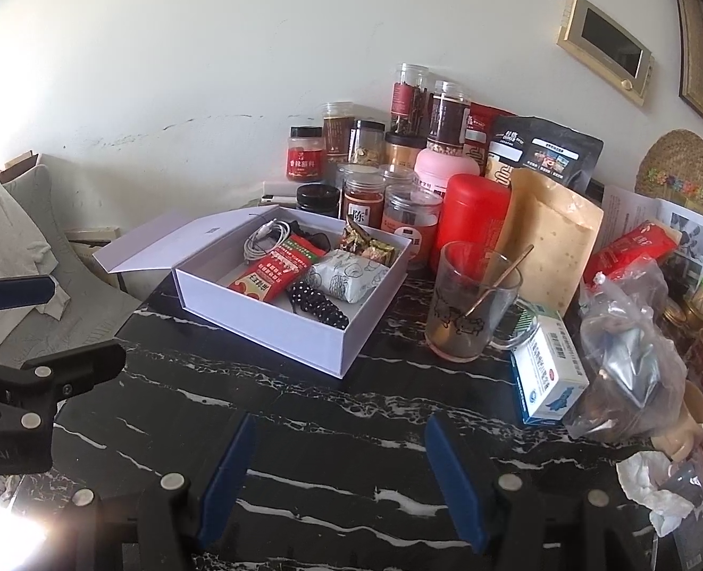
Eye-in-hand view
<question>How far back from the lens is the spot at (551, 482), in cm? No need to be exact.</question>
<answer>approx. 22cm</answer>
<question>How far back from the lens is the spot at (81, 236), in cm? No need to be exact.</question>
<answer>approx. 80cm</answer>
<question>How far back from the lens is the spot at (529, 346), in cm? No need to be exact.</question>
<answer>approx. 31cm</answer>
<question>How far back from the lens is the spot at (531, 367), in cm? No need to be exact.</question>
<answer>approx. 30cm</answer>
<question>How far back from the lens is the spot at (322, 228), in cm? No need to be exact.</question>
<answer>approx. 51cm</answer>
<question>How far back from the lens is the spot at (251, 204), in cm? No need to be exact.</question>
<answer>approx. 67cm</answer>
